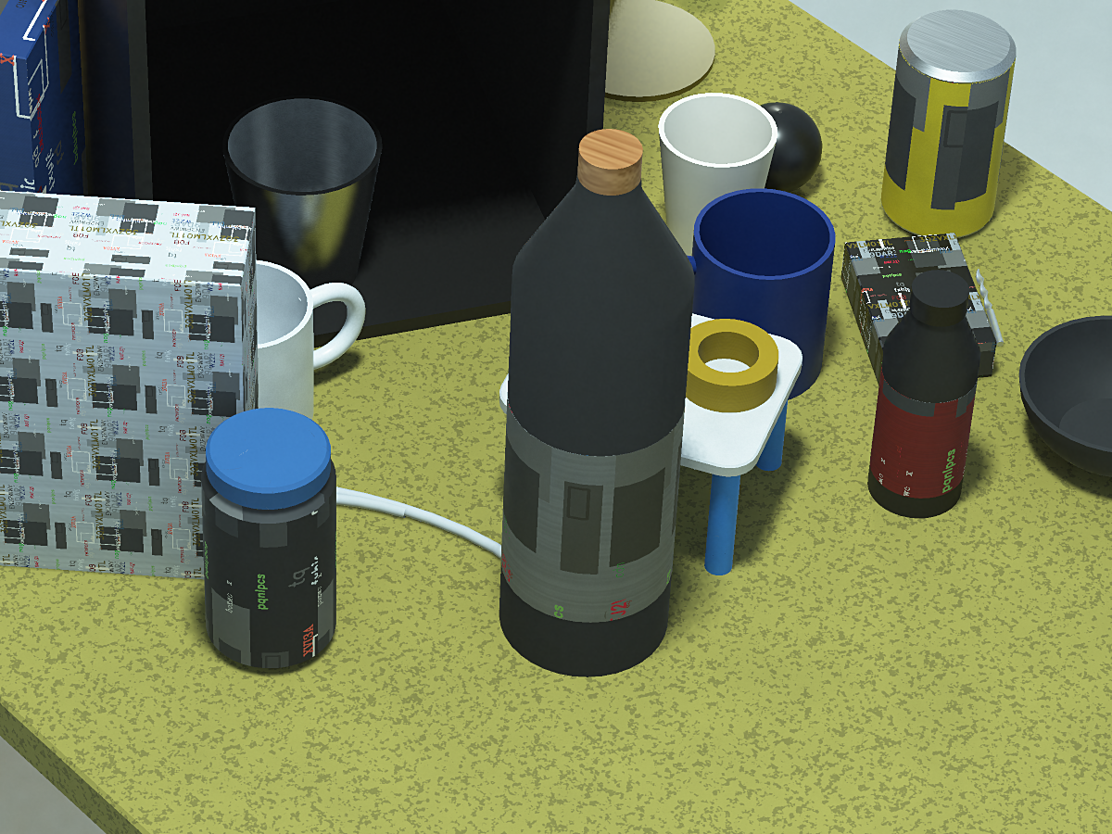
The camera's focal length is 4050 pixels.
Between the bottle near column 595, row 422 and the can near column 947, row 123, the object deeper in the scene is the can.
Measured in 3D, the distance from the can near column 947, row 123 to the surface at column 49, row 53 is 0.50 metres.
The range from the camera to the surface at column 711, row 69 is 2.45 metres.
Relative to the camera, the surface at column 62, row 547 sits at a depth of 2.10 metres.
